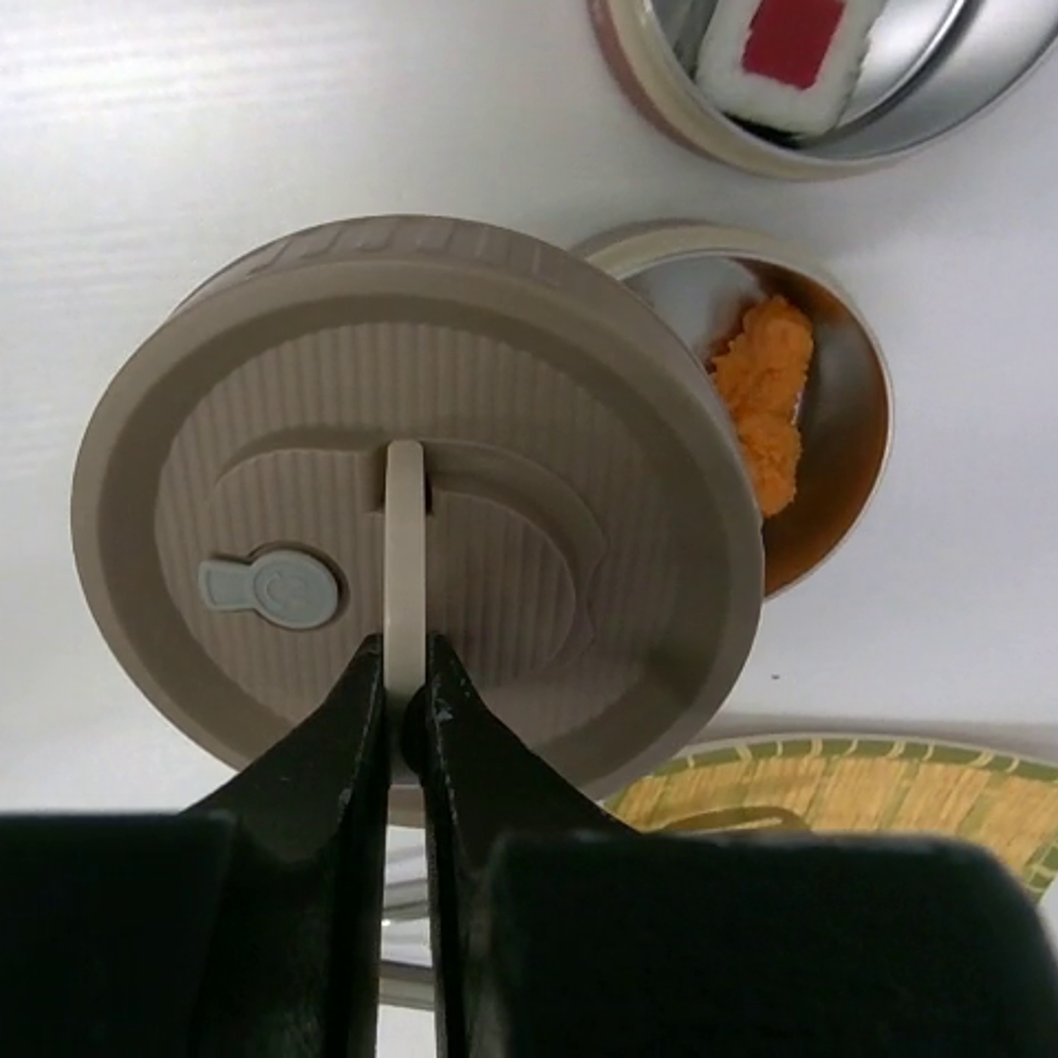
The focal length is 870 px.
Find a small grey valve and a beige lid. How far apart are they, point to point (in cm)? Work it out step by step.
Small grey valve: at (285, 585), depth: about 14.3 cm
Beige lid: at (594, 556), depth: about 13.6 cm
Offset in the image plane: about 5.0 cm
Depth offset = 14.3 - 13.6 = 0.7 cm
Total distance = sqrt(offset in the image plane^2 + depth offset^2) = sqrt(5.0^2 + 0.7^2) = 5.0 cm
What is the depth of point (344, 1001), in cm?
6.1
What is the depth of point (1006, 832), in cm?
36.2
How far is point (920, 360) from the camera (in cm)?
28.1
